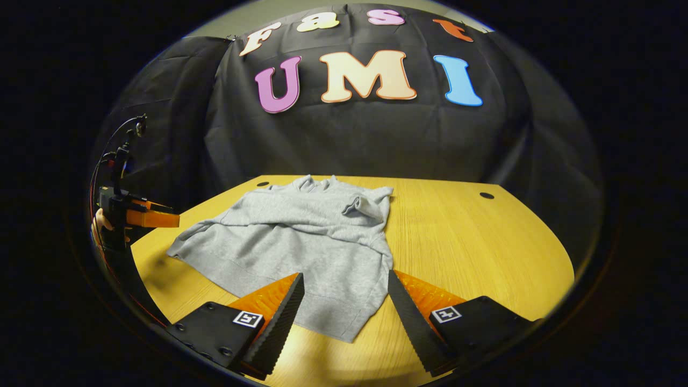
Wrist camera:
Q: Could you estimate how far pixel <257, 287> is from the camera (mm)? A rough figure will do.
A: 185 millimetres
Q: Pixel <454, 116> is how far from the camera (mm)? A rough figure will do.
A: 524 millimetres
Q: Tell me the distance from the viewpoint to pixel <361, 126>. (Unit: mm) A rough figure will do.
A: 642 millimetres
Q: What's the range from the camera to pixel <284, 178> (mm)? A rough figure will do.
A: 769 millimetres
